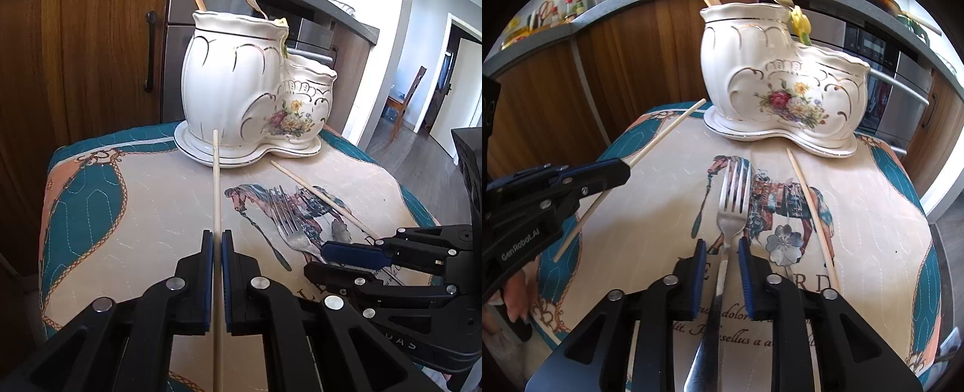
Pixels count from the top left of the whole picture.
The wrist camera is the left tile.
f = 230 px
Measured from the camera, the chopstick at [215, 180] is 0.157 m away.
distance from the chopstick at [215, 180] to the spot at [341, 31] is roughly 0.854 m
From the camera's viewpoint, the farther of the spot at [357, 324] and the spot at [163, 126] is the spot at [163, 126].
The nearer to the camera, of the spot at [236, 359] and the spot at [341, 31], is the spot at [236, 359].
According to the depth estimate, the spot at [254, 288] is 0.078 m from the camera.
